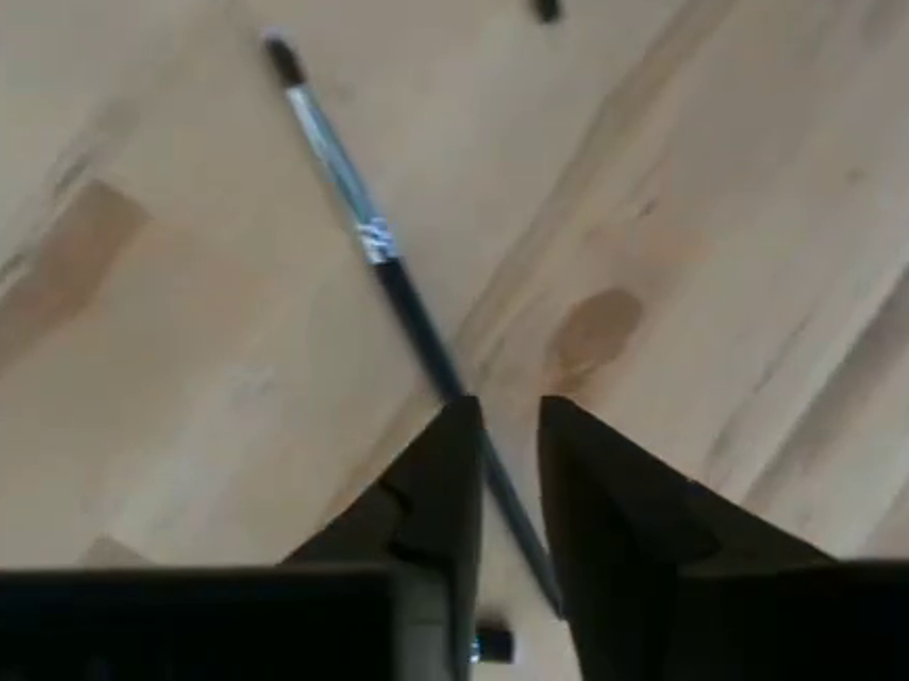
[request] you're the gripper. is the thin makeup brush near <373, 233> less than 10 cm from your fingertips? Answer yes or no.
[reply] Yes.
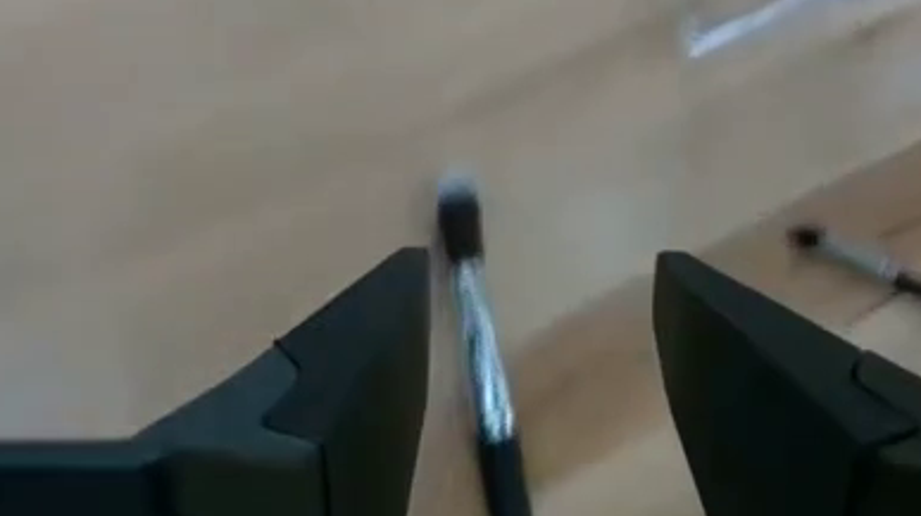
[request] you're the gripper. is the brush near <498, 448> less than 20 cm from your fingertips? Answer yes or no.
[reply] Yes.
